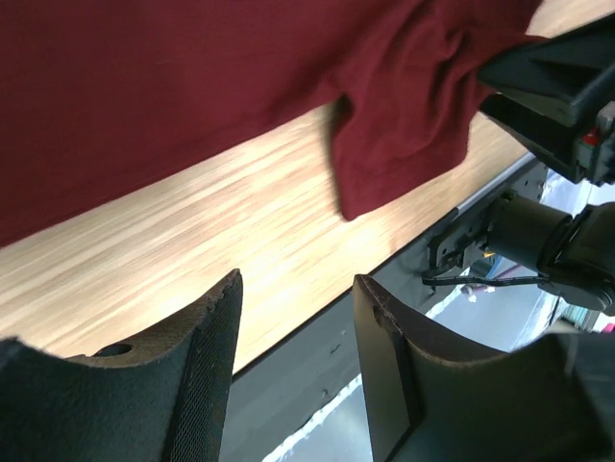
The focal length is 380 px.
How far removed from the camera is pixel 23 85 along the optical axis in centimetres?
12.1

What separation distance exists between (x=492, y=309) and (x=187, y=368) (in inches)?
21.56

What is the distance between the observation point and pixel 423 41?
222 mm

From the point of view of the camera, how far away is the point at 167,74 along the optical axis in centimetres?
14.7

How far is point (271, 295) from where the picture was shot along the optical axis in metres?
0.24

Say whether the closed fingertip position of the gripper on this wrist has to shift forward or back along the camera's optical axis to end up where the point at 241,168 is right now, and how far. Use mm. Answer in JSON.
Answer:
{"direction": "forward", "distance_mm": 38}

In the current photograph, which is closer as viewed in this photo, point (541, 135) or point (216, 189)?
point (216, 189)

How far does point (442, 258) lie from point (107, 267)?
0.28m

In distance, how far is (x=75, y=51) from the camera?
0.13 metres

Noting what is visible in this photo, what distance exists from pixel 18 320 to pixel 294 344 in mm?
167

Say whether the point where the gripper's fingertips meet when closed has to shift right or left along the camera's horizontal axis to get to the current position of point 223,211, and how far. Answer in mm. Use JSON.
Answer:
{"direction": "left", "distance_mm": 39}

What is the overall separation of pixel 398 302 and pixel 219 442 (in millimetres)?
64

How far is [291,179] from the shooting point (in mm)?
210

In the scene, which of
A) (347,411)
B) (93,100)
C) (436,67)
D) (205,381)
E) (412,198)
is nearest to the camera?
(205,381)

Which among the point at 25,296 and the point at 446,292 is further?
the point at 446,292

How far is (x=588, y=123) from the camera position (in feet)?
0.68

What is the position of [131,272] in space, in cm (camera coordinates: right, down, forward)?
(-8.2, 1.8, 17.3)

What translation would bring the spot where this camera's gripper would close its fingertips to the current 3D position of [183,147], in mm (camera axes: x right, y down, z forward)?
(-51, -55, 14)

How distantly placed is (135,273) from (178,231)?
2.7 cm

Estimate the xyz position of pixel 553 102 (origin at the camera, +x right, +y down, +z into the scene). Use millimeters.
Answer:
(133, -71, 202)

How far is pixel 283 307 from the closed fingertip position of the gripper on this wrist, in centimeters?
10.8

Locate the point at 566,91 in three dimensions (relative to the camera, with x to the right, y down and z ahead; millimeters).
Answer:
(139, -76, 201)

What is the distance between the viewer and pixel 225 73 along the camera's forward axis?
0.527 feet

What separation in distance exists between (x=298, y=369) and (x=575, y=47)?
27.2 cm

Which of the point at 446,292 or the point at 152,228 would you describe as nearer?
the point at 152,228

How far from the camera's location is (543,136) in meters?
0.25

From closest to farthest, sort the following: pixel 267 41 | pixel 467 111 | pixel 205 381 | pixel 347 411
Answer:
pixel 205 381 < pixel 267 41 < pixel 467 111 < pixel 347 411
